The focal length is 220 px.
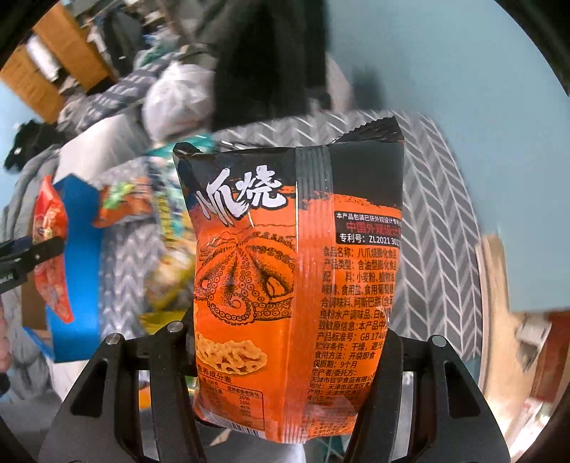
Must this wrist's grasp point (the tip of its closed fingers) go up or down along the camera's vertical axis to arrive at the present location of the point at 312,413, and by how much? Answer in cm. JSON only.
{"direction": "down", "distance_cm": 2.4}

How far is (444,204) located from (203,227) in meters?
0.337

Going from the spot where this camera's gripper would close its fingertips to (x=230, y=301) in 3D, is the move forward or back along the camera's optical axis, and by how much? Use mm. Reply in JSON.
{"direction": "back", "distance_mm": 67}

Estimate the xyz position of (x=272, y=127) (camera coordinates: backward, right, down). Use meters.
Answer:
(-0.339, -0.006, -0.169)

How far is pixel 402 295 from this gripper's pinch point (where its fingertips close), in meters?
0.198

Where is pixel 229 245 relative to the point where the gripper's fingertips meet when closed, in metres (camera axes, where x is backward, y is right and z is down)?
(0.062, -0.016, -0.031)

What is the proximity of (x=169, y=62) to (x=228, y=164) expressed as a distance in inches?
68.81

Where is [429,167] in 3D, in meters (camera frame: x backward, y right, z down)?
(-0.278, 0.246, -0.099)

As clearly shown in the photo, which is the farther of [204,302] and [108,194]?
[108,194]

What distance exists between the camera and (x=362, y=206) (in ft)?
0.205

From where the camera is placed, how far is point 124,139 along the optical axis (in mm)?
939

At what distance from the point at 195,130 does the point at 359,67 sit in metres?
0.570

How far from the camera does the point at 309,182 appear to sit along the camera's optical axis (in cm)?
6.6

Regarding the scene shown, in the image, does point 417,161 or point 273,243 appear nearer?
point 273,243

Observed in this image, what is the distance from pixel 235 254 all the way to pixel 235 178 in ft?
0.082

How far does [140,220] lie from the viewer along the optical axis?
1.074 feet

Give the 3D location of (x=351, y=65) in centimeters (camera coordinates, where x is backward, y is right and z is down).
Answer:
(-58.4, 26.5, -57.9)

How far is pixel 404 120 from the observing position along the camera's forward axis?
0.308 metres

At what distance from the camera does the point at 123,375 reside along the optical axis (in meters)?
0.048

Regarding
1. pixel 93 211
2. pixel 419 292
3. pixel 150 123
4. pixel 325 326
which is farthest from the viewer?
pixel 150 123

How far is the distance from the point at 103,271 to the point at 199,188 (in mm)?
384

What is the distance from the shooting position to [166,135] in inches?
23.45

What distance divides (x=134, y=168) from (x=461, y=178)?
2.013 ft

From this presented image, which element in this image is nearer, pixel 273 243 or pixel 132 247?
pixel 273 243

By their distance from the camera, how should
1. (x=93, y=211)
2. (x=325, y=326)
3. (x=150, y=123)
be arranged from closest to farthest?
1. (x=325, y=326)
2. (x=93, y=211)
3. (x=150, y=123)

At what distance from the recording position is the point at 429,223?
25.6cm

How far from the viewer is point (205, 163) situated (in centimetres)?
7.5
